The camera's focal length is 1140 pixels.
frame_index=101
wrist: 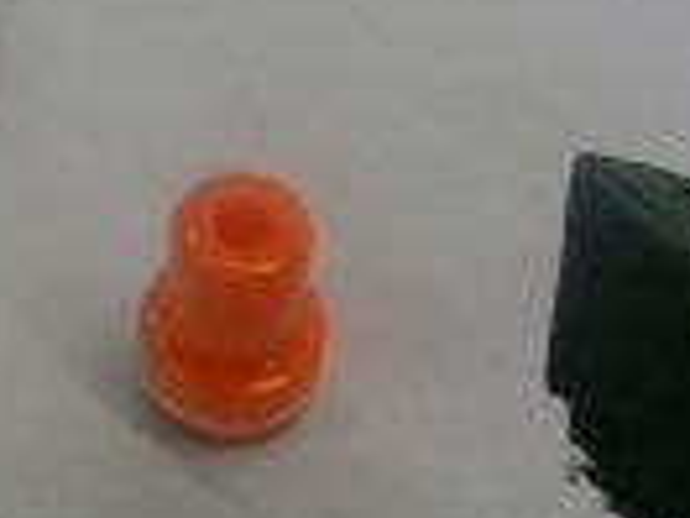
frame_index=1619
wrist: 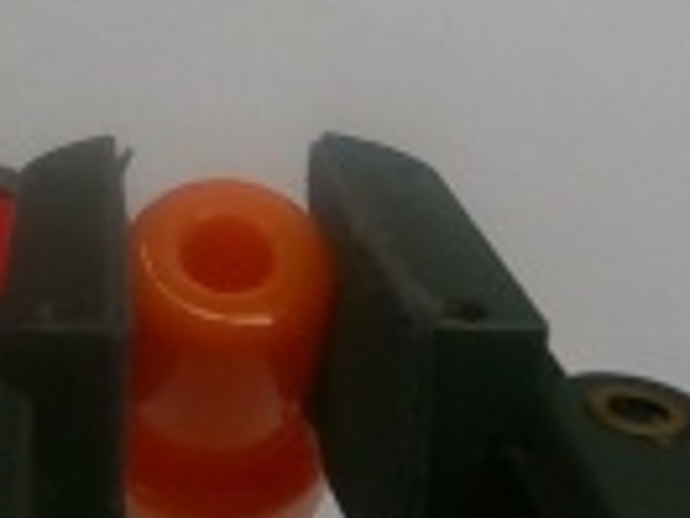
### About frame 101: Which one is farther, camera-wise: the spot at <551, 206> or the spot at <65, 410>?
spot at <551, 206>

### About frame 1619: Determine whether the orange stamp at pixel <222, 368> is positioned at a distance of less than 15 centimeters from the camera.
Yep.

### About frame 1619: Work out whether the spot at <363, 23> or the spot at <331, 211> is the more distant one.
spot at <363, 23>

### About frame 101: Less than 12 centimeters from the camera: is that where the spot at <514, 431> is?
Nope.

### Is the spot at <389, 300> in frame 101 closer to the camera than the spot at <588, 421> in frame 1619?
Nope.

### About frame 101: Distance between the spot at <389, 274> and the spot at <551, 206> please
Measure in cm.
3.0

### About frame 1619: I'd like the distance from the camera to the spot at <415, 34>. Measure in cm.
24.9

